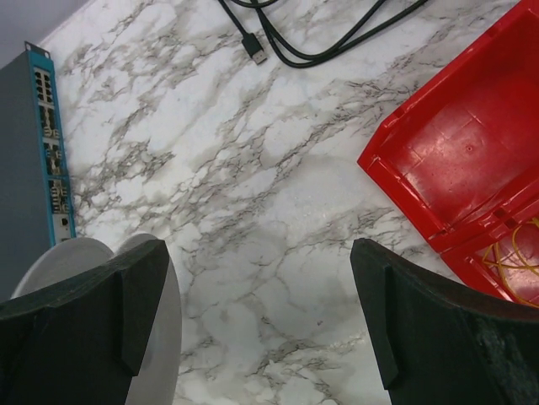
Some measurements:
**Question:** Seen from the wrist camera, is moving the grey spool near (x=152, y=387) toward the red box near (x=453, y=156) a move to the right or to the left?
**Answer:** right

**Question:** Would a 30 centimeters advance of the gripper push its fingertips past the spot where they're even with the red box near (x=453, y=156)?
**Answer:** yep

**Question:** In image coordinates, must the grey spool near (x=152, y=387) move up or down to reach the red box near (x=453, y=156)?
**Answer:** up

